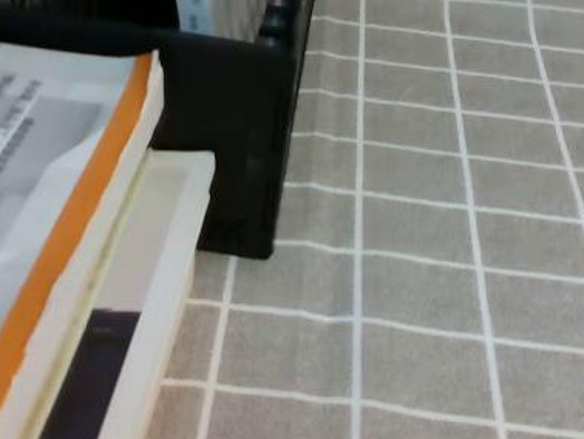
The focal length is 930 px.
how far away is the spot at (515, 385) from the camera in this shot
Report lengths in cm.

~32.8 cm

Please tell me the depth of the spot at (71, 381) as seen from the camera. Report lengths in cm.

~24.8 cm

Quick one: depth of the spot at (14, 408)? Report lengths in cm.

~20.1 cm

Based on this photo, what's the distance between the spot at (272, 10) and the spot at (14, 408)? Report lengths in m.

~0.305 m

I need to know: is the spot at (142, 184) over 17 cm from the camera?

yes

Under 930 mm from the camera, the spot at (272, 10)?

yes

